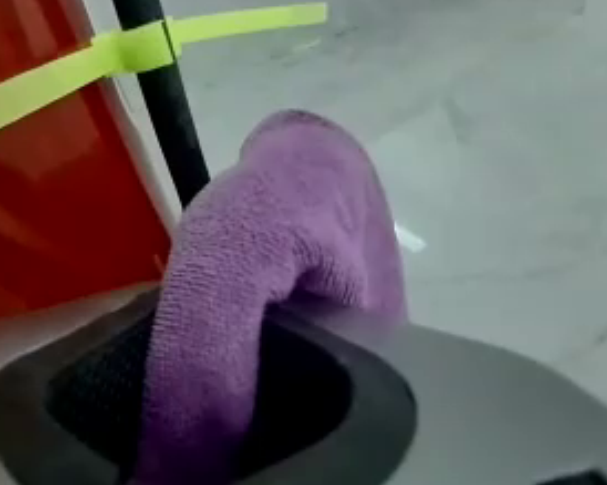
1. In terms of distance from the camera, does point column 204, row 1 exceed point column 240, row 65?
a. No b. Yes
a.
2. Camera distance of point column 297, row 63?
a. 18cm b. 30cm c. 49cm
c.
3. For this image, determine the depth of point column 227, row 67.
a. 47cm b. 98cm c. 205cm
a.
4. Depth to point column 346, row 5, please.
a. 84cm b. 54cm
b.
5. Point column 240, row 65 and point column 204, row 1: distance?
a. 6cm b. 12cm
b.
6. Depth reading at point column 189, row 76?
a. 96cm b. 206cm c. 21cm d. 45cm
d.
